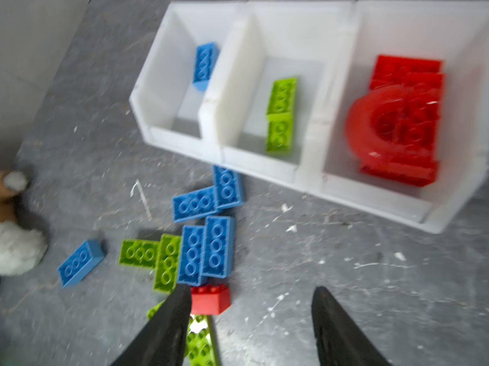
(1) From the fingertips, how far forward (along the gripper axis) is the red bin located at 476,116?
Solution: 103 millimetres.
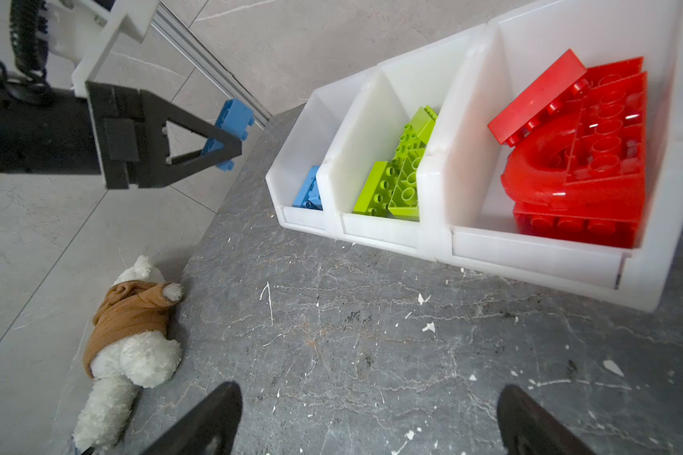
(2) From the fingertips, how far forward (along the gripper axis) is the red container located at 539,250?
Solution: 76 millimetres.
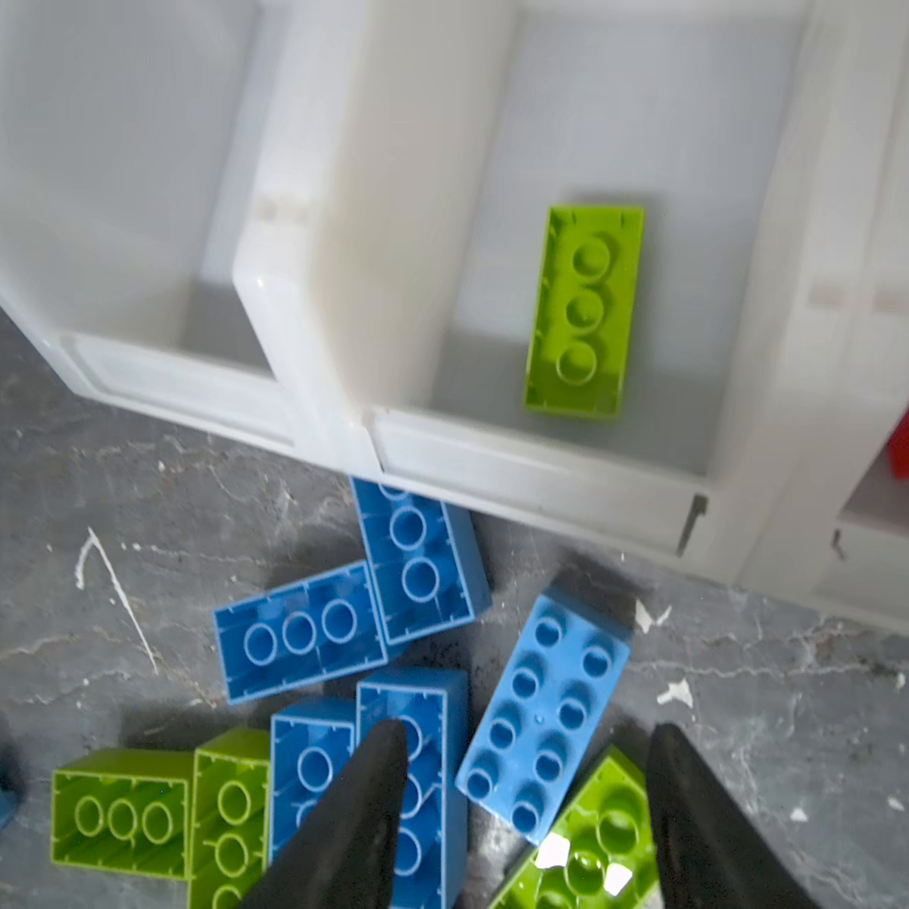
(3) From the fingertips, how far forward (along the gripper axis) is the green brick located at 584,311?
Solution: 104 millimetres.
